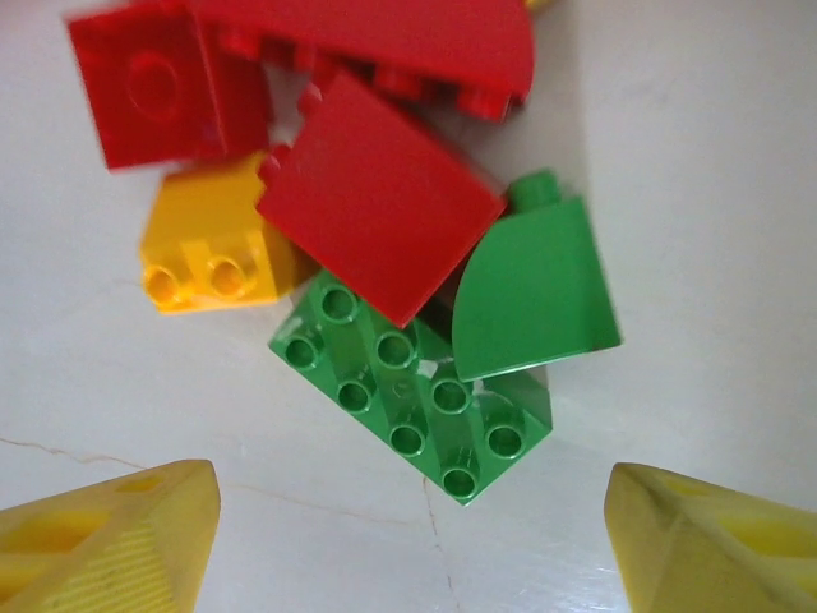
What is the red block's position relative to the fingertips, in the tool frame, in mm?
7 millimetres left, 46 millimetres up and 22 millimetres forward
How far forward, along the gripper's axis, is the green brick from the tips of the jaws, in mm?
26 millimetres
What lateral correction lines the TCP up with the green brick, in mm?
1 millimetre left
